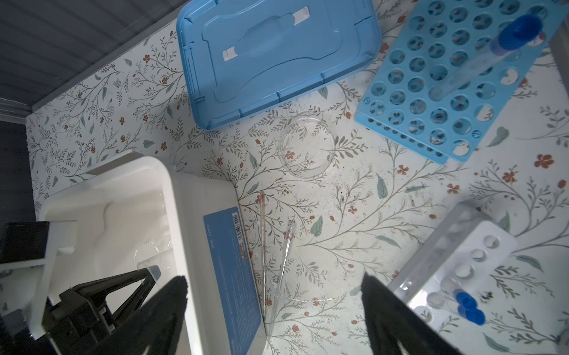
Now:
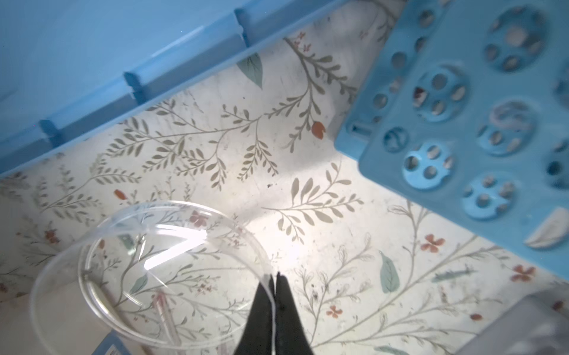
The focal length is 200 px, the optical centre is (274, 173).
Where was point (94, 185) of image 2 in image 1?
[248, 137]
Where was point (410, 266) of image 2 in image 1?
[392, 183]
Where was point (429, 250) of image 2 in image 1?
[401, 173]
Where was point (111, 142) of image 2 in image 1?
[261, 119]
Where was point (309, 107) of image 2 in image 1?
[345, 106]
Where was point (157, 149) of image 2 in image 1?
[279, 122]
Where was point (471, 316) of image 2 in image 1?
[430, 215]
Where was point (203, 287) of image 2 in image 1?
[285, 191]
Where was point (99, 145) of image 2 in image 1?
[255, 120]
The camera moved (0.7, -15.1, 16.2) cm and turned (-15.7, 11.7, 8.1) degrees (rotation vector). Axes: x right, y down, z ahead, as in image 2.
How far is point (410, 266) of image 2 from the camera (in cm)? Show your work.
Match in image 1: (392, 183)
Lens distortion: small
Corrected for the turn = (392, 183) rotated by (15.7, -11.7, -8.1) degrees = (342, 116)
Disparity in y = 116 - 266 = -150 px
Pixels from centre = 116 - 173 = -57 px
Depth = (focal length × move down - pixels from centre × move ahead) / disparity = (200 × (-15.1) - (-57) × 16.2) / (-150) = (-3020 - (-923.4)) / (-150) = -2096.6 / (-150) = 14.0 cm
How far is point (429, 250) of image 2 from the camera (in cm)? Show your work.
Match in image 1: (401, 173)
Lens distortion: small
Corrected for the turn = (401, 173) rotated by (15.7, -11.7, -8.1) degrees = (349, 105)
Disparity in y = 105 - 250 = -145 px
Pixels from centre = 105 - 173 = -68 px
Depth = (focal length × move down - pixels from centre × move ahead) / disparity = (200 × (-15.1) - (-68) × 16.2) / (-145) = (-3020 - (-1101.6)) / (-145) = -1918.4 / (-145) = 13.2 cm
